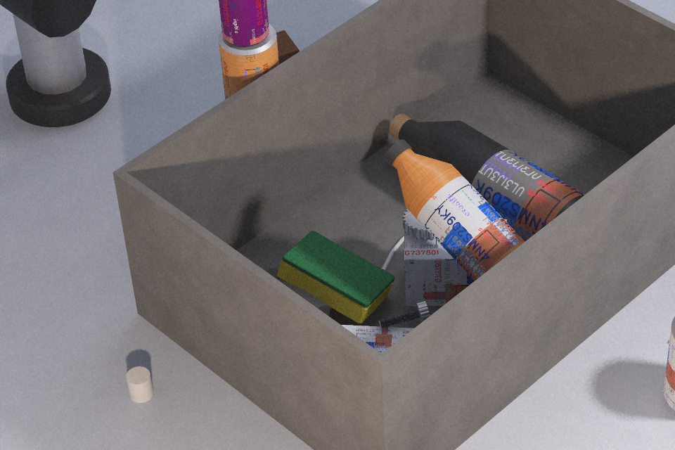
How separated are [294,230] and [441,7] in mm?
327

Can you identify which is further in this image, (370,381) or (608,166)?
(608,166)

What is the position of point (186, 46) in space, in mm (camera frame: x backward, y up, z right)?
(-2430, 239, -203)

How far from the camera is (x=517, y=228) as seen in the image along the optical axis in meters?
2.07

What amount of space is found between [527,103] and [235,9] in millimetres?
485

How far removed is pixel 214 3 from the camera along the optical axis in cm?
249.6

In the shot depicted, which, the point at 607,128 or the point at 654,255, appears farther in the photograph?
the point at 607,128

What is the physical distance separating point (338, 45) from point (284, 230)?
23.5cm

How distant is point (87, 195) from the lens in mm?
2227

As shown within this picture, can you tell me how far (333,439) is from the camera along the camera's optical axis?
1.88 m

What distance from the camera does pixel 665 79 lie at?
2112 millimetres

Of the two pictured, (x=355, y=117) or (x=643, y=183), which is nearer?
(x=643, y=183)

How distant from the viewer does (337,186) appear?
7.264 feet

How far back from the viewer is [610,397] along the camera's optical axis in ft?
6.42

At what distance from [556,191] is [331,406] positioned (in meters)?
0.40

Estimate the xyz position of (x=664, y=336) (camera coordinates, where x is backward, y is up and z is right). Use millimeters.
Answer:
(-2019, -124, 365)

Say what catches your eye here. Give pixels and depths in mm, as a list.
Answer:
- sponge (336, 276): 2027 mm
- cylinder (139, 384): 1961 mm

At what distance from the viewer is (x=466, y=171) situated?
2.11 meters
